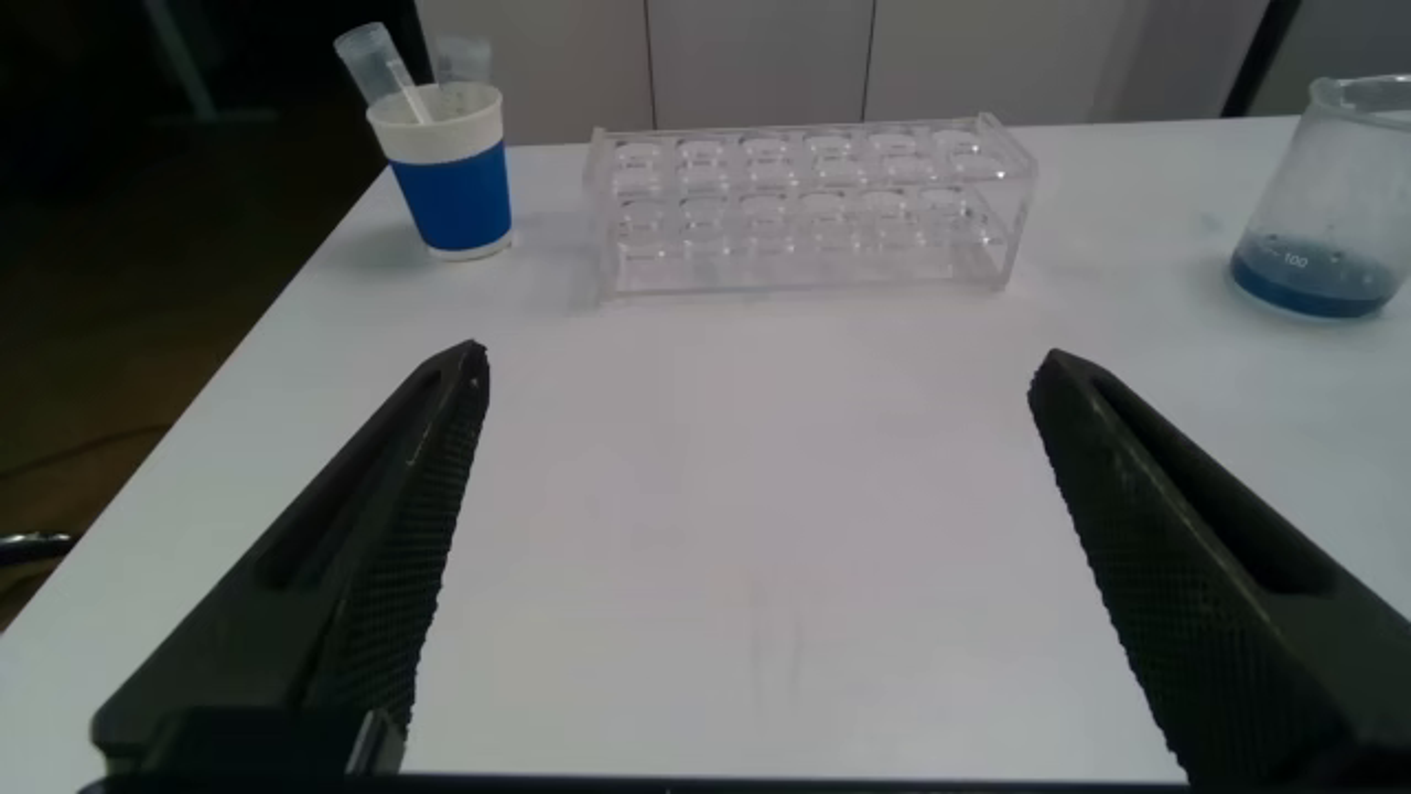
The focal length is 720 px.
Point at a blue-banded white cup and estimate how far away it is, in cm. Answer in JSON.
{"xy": [444, 153], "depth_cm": 40.6}
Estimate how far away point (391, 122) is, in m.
0.40
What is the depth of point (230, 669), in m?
0.06
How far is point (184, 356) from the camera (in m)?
1.74
